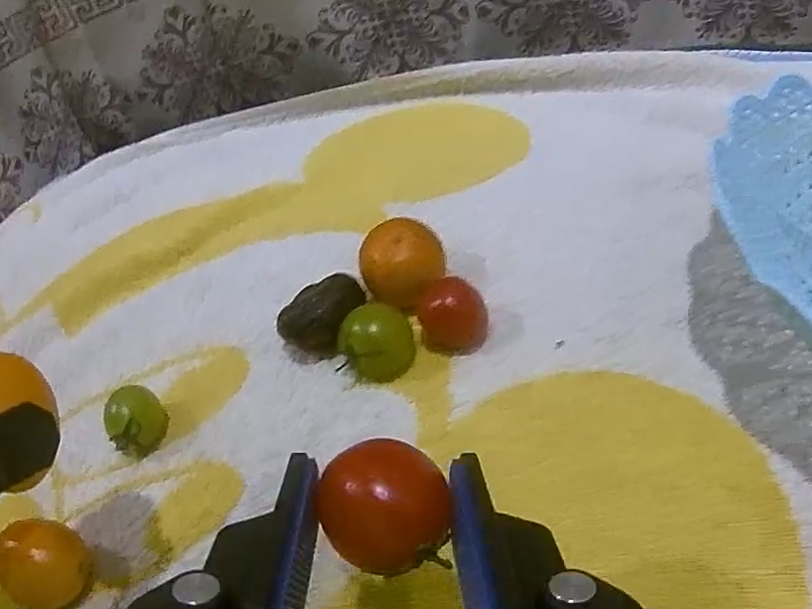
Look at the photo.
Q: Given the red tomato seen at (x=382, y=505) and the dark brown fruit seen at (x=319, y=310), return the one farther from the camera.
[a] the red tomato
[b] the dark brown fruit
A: [b] the dark brown fruit
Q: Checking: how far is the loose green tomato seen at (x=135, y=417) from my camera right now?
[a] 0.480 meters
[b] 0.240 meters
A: [b] 0.240 meters
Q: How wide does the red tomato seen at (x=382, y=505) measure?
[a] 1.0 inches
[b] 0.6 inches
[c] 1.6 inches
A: [a] 1.0 inches
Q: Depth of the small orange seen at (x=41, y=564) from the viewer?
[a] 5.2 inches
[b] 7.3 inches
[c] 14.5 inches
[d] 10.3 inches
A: [b] 7.3 inches
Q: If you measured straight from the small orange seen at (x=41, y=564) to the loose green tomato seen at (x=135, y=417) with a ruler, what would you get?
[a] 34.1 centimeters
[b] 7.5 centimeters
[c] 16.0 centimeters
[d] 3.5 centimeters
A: [b] 7.5 centimeters
